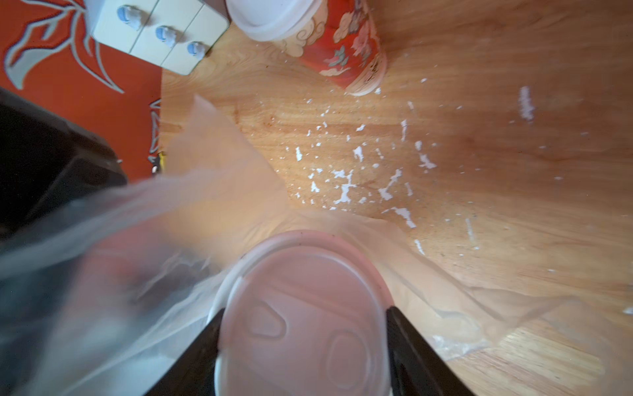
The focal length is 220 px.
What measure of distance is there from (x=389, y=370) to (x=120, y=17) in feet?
1.74

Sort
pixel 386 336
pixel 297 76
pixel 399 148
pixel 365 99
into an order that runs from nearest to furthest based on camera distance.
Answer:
pixel 386 336, pixel 399 148, pixel 365 99, pixel 297 76

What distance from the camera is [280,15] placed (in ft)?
0.45

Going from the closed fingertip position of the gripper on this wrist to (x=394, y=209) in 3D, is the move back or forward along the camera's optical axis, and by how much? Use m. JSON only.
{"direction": "forward", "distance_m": 0.169}

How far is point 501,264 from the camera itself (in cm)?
21.0

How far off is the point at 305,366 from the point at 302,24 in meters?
0.17

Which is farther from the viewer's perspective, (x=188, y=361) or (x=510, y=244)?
(x=510, y=244)

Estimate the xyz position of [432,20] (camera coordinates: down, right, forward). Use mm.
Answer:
(-175, 134, 240)

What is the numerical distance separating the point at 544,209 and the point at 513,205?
0.02 metres

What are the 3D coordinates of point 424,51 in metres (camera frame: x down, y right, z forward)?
(-0.146, 0.127, 0.245)

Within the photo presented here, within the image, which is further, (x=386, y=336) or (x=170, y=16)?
(x=170, y=16)

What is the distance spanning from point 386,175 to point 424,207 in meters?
0.05

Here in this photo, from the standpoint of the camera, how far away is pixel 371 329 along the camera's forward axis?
0.267ft

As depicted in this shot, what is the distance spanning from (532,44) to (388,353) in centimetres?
27.1

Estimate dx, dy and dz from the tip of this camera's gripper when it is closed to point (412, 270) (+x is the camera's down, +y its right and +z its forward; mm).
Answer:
(31, 117, 157)

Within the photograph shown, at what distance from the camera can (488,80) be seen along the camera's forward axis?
8.43 inches

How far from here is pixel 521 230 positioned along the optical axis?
0.664 feet

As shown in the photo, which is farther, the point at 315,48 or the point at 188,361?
the point at 315,48

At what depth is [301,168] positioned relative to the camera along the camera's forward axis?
340 millimetres

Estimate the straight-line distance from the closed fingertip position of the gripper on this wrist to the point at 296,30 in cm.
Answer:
16.3

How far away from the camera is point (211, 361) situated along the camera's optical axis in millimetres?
73

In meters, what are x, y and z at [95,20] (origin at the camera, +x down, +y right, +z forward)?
(-0.262, -0.350, 0.360)

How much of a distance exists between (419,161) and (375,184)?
5.5 cm

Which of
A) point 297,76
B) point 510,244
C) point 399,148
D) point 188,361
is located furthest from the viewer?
point 297,76

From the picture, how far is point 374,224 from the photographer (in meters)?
0.28

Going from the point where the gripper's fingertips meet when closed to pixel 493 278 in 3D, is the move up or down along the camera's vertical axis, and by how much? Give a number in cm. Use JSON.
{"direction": "down", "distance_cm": 2.6}

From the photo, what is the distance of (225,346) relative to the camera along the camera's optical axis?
7.7 cm
